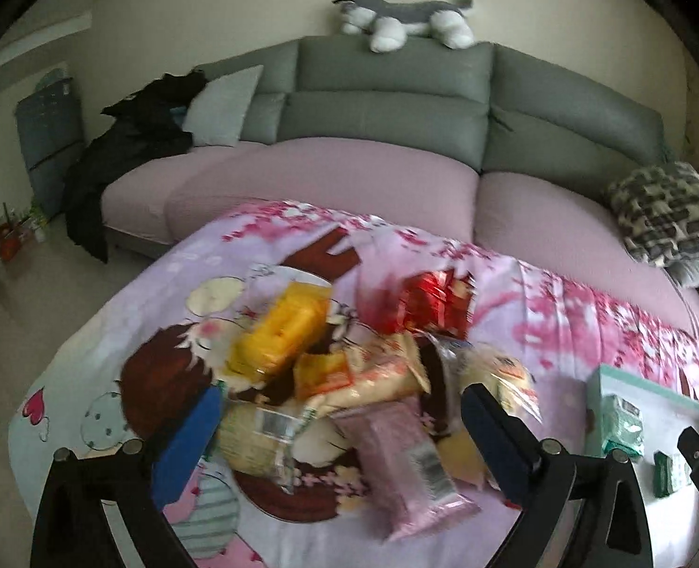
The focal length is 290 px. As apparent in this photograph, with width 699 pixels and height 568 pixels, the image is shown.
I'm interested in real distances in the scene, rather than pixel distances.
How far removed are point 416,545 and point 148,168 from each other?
4.107ft

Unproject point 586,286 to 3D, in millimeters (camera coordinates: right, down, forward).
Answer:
(363, -5, 331)

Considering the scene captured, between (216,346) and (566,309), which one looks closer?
(216,346)

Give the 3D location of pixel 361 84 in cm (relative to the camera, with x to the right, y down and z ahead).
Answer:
(4.9, -74.8, 89.5)

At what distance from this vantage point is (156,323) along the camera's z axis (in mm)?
259

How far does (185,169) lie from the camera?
2.603 ft

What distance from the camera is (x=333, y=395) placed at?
0.186 meters

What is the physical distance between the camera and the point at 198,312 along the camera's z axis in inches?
10.74

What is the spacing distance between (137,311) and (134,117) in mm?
1203

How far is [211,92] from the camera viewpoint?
0.988m

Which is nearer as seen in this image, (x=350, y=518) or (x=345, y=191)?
(x=350, y=518)

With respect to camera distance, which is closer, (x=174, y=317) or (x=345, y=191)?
(x=174, y=317)

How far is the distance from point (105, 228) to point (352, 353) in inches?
52.87

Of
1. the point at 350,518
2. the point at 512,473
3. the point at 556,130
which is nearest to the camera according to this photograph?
the point at 512,473

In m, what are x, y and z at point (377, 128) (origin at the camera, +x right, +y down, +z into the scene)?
(0.099, -0.526, 0.877)

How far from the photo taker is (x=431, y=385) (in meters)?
0.228

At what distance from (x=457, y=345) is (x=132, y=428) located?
27.8 cm

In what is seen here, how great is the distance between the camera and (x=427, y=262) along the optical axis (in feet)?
1.149

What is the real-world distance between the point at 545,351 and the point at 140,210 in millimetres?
1066

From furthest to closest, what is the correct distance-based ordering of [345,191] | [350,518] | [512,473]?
[345,191], [350,518], [512,473]

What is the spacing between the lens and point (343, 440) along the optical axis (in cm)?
19.0

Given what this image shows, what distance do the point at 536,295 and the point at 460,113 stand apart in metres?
0.775

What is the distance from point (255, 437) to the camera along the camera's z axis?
0.539 feet
